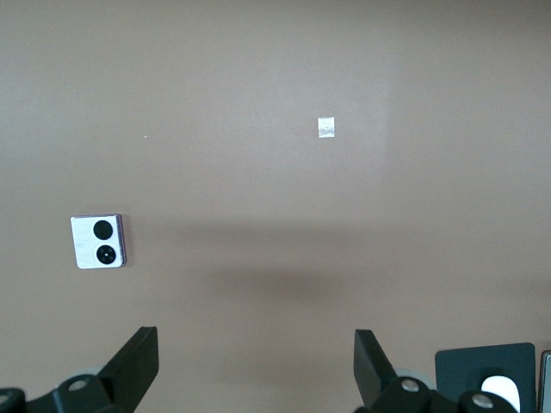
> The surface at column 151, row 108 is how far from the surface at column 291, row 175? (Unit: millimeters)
238 millimeters.
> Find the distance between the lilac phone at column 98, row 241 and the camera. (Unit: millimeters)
523 millimeters.
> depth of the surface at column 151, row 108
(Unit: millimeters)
508 millimeters.
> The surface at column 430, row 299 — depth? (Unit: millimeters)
538 millimeters.
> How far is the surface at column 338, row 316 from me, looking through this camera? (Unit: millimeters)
546 millimeters.
